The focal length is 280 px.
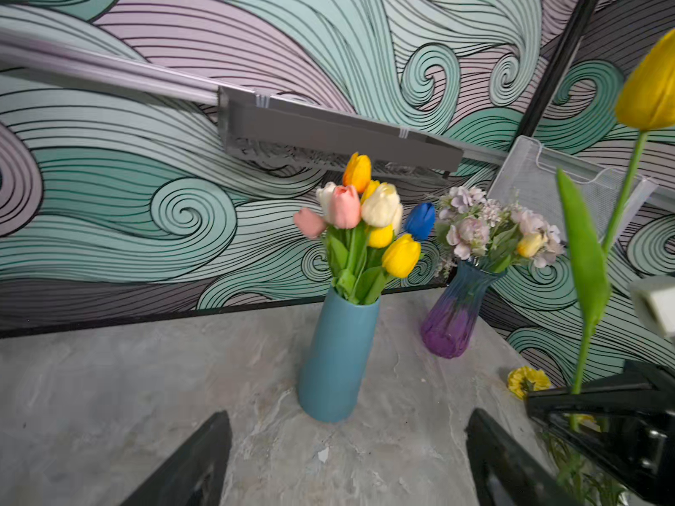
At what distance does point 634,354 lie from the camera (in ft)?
1.804

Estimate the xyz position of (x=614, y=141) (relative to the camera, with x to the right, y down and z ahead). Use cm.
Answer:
(58.1, -21.8, 57.5)

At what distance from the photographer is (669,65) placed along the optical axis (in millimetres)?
153

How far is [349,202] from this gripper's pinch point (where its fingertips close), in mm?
219

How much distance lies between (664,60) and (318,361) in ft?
1.372

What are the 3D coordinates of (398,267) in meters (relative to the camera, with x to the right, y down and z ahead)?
(0.066, 0.016, 0.305)

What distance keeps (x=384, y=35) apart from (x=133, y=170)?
1.532 ft

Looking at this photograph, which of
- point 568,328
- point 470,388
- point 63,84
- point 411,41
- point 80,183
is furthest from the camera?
point 568,328

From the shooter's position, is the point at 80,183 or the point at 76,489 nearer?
the point at 76,489

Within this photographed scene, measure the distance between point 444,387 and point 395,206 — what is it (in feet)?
1.417

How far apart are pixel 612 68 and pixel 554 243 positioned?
39.0cm

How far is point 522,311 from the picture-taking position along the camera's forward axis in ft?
2.453

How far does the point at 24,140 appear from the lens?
1.304 feet

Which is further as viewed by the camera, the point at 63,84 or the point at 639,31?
the point at 639,31

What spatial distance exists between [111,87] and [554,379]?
102.8cm

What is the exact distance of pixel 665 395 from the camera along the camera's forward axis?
0.173 m

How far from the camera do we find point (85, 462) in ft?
1.163

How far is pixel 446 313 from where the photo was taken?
1.963ft

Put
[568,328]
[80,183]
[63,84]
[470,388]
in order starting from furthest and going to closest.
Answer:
1. [568,328]
2. [470,388]
3. [80,183]
4. [63,84]

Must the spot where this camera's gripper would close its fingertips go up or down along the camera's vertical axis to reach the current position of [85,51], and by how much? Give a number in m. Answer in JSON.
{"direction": "up", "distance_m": 0.280}

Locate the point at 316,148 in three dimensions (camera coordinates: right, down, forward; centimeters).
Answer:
(-2.8, -13.2, 38.6)

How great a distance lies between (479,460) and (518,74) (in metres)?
0.808

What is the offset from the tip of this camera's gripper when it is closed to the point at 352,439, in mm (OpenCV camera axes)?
(20, 221, 344)

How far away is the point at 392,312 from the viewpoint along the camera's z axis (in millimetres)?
723

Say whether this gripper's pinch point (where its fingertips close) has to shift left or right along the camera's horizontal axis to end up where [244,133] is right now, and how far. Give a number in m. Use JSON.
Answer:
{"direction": "left", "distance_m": 0.114}

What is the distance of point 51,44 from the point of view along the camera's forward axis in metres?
0.349

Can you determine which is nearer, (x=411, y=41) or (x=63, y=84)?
(x=63, y=84)
